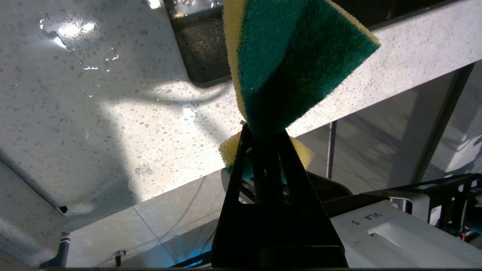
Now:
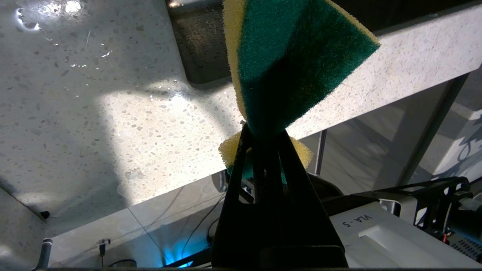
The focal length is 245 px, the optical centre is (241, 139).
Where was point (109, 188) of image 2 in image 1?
[120, 184]
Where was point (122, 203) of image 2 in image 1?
[133, 199]
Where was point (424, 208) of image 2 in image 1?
[439, 206]
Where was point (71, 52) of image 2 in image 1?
[85, 55]
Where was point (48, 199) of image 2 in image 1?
[65, 194]
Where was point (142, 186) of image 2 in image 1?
[151, 182]
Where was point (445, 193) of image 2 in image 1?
[459, 190]
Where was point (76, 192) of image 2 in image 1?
[91, 188]
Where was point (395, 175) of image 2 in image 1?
[407, 174]
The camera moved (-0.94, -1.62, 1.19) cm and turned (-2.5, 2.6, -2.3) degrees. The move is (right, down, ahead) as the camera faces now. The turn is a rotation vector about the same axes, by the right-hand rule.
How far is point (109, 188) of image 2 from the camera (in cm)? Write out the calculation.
Match in image 1: (120, 184)
Lens distortion: small
Without the rotation = (120, 184) rotated by (2.5, -2.6, 2.3) degrees = (105, 169)
Disparity in y = 169 - 188 = -19 px
Pixels from centre = 169 - 139 = 30 px
Depth = (focal length · move down - pixels from centre · move ahead) / disparity = (245 · (-1.62) - 30 · 1.19) / (-19) = (-396.9 - 35.7) / (-19) = -432.6 / (-19) = 22.8 cm
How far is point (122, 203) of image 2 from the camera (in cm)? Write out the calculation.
Match in image 1: (133, 199)
Lens distortion: small
Without the rotation = (133, 199) rotated by (2.5, -2.6, 2.3) degrees = (118, 184)
Disparity in y = 184 - 203 = -19 px
Pixels from centre = 184 - 139 = 45 px
Depth = (focal length · move down - pixels from centre · move ahead) / disparity = (245 · (-1.62) - 45 · 1.19) / (-19) = (-396.9 - 53.55) / (-19) = -450.45 / (-19) = 23.7 cm
